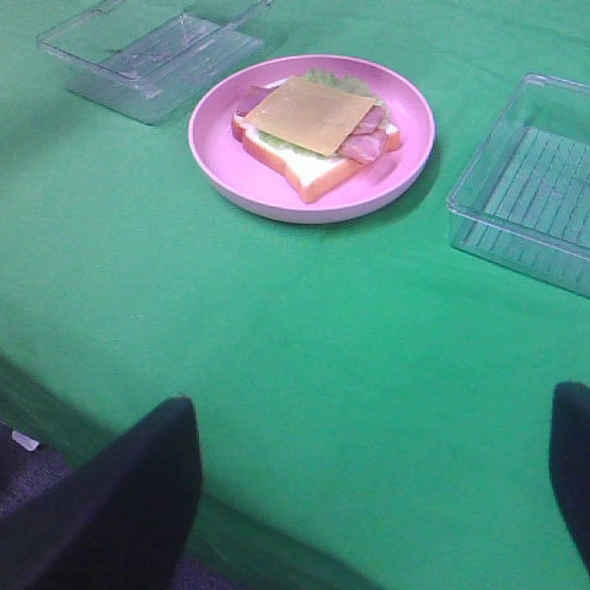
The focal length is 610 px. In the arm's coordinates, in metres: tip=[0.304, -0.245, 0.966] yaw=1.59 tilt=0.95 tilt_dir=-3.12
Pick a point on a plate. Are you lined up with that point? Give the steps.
Plate: pixel (225, 166)
Where the gripper would land if lowered straight down: (355, 588)
Gap right in the picture ≈ -0.107 m
Gap up in the picture ≈ 0.317 m
Picture right, in the arm's axes = (cos(yaw), sin(yaw)) = (cos(1.59), sin(1.59)) = (-0.019, 1.000)
Picture up, in the arm's axes = (-sin(yaw), cos(yaw)) = (-1.000, -0.019)
Move = gap right × picture right + gap up × picture up = -0.107 × (-0.019, 1.000) + 0.317 × (-1.000, -0.019) = (-0.315, -0.113) m
Goal = tip + move = (0.304, -0.245) + (-0.315, -0.113) = (-0.011, -0.358) m
Distance to move = √((-0.315)² + (-0.113)²) = 0.335 m
Lined up (within 0.02 m)? 0.335 ≥ 0.02, so no
